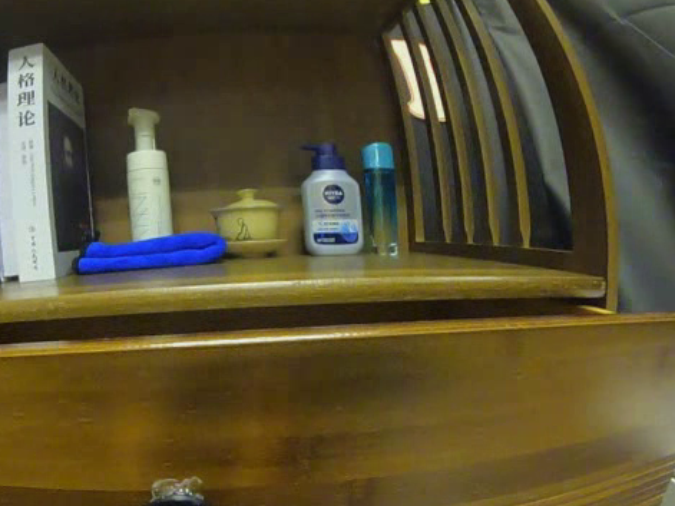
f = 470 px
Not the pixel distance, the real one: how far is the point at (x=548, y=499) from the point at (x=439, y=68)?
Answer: approx. 46.2 cm
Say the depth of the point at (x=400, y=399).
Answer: approx. 15.1 cm
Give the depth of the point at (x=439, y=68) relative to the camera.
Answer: approx. 47.3 cm
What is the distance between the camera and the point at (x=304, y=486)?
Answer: approx. 14.3 cm
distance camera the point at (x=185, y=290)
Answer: approx. 22.6 cm
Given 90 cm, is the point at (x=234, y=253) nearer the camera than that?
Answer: yes
